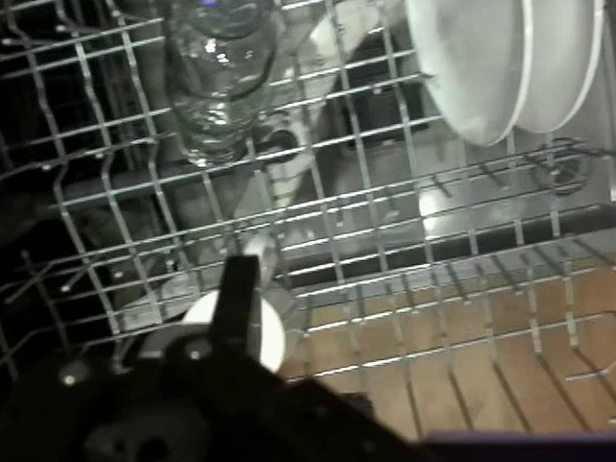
closer: the spot at pixel (556, 121) or the spot at pixel (157, 309) ... spot at pixel (556, 121)
distance from camera to the spot at pixel (148, 218) (m) ... 0.611
the spot at pixel (148, 218) to the spot at pixel (335, 200) dist (m) ... 0.163
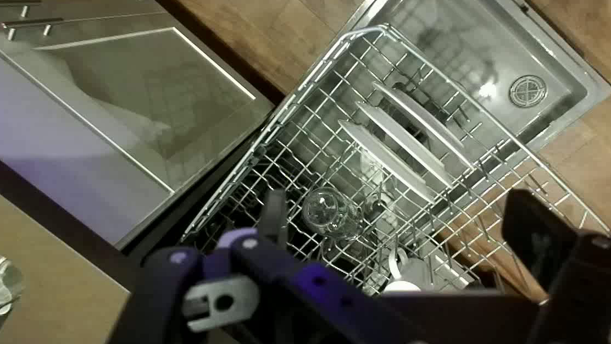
closer: the plate at (389, 160) or the spot at pixel (608, 252) ... spot at pixel (608, 252)
distance from camera to the spot at pixel (342, 179) (m) ... 0.768
the spot at pixel (304, 31) to the plate at (389, 160) dist (m) ... 0.814
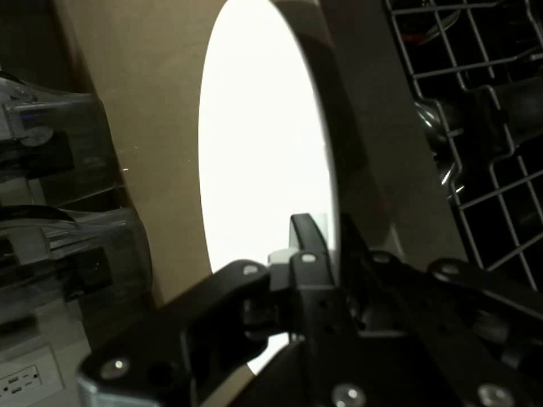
closer: the spot at pixel (431, 319) or the spot at pixel (116, 253) ... spot at pixel (431, 319)
distance from camera to the spot at pixel (445, 233) (m) ... 0.202
the spot at pixel (445, 233) to the spot at pixel (379, 359) dist (m) ... 0.129
